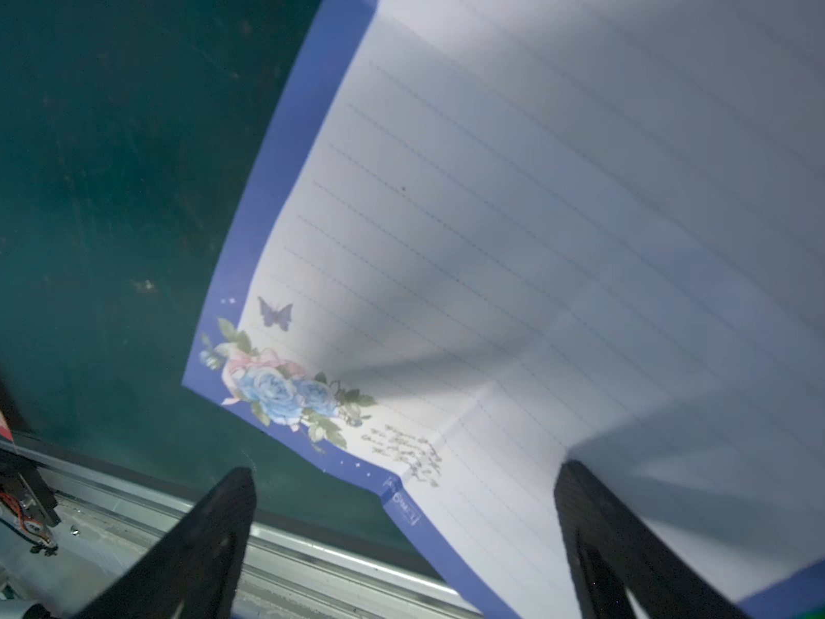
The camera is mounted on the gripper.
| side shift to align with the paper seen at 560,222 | Right: 3.6 cm |
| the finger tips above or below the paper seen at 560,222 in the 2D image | Below |
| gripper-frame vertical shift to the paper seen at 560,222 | Up: 6.6 cm |
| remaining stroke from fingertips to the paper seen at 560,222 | 1.3 cm |
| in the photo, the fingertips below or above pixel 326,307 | Below |
